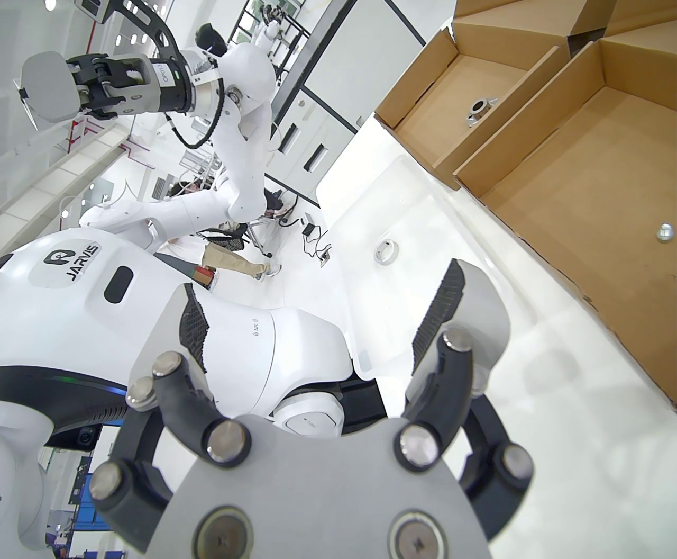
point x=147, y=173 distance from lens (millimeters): 6139
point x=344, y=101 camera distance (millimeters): 899
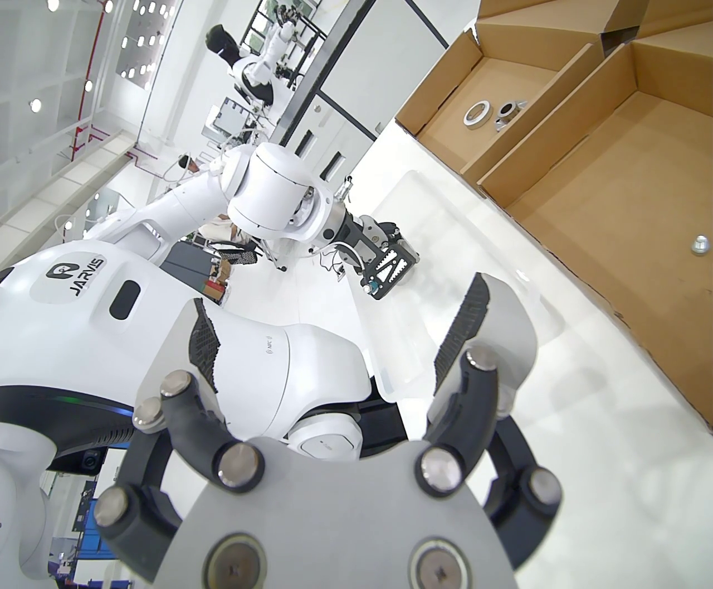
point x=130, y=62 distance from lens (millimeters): 5092
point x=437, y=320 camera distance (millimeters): 398
